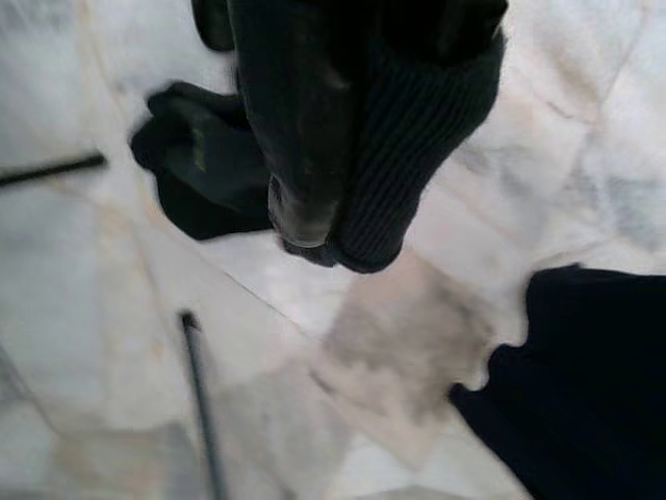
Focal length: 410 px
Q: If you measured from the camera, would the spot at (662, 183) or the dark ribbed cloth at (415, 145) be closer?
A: The dark ribbed cloth at (415, 145)
